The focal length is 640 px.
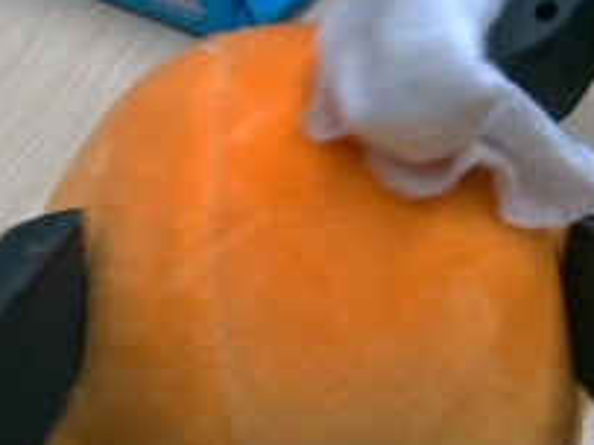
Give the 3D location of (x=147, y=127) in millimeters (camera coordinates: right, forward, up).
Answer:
(-21, 87, 13)

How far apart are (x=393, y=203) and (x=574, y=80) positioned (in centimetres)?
3.3

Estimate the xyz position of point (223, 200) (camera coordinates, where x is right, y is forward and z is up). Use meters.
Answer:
(-0.009, 0.080, 0.003)

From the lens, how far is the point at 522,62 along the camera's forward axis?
0.270 ft

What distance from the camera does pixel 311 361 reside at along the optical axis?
0.248ft

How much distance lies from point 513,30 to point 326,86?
25 millimetres

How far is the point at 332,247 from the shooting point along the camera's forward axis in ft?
0.289

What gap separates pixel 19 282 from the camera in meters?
0.066

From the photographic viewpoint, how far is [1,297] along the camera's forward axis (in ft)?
0.207

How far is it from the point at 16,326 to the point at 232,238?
2.9cm

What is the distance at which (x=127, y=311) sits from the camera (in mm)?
78

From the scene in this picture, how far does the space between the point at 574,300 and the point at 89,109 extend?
239 mm

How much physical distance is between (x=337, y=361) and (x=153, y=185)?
3.2 centimetres

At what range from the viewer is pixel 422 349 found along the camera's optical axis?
78 millimetres

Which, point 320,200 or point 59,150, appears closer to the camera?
point 320,200

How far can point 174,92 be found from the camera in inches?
3.46

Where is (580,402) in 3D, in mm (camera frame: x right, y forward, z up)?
(40, 92, -25)

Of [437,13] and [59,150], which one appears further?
[59,150]

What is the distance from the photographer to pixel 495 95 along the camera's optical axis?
0.252ft

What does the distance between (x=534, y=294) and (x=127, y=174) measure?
57 mm
